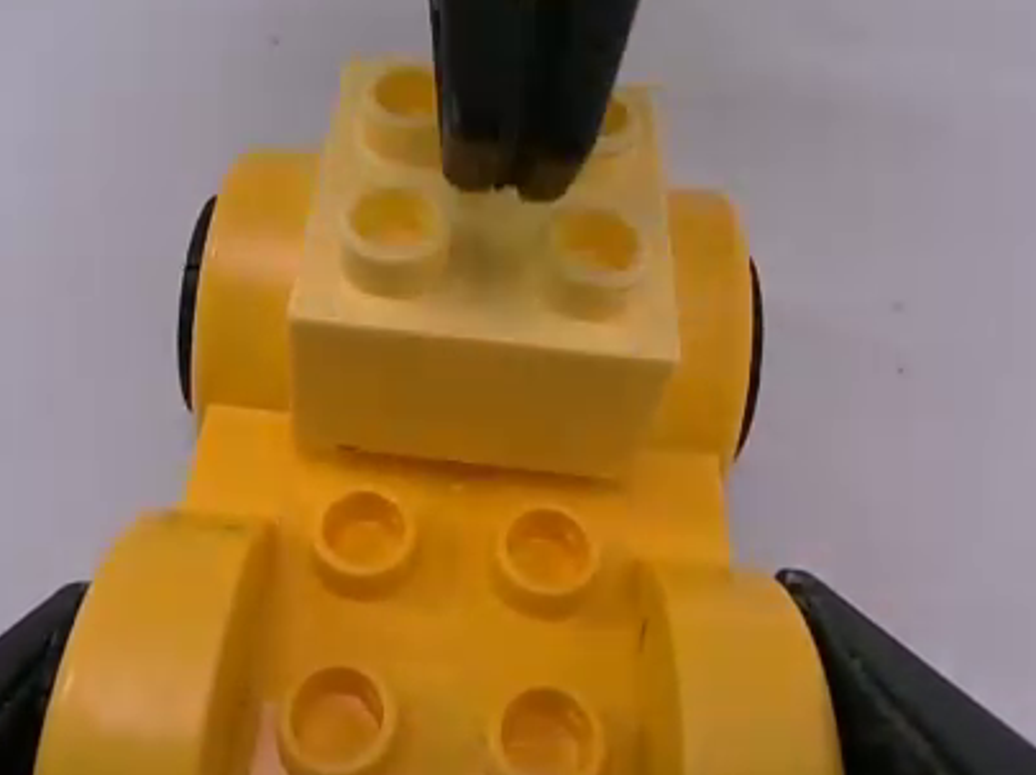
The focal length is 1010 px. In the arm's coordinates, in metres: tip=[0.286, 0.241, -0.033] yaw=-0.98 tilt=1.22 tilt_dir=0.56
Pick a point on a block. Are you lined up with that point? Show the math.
Block: at (477, 331)
Where the gripper would land, going straight down: (432, 635)
Gap right in the image ≈ 0.001 m
Gap up in the image ≈ 0.012 m
Image right, in the arm's axes = (cos(yaw), sin(yaw)) = (cos(-0.98), sin(-0.98)) = (0.557, -0.830)
Image up, in the arm's axes = (-sin(yaw), cos(yaw)) = (0.830, 0.557)
Move = gap right × image right + gap up × image up = 0.001 × (0.557, -0.830) + 0.012 × (0.830, 0.557) = (0.011, 0.006) m
New position = tip + move = (0.286, 0.241) + (0.011, 0.006) = (0.297, 0.247) m
Distance to move = √(0.011² + 0.006²) = 0.013 m
Lined up (within 0.02 m)? 0.013 < 0.02, so yes
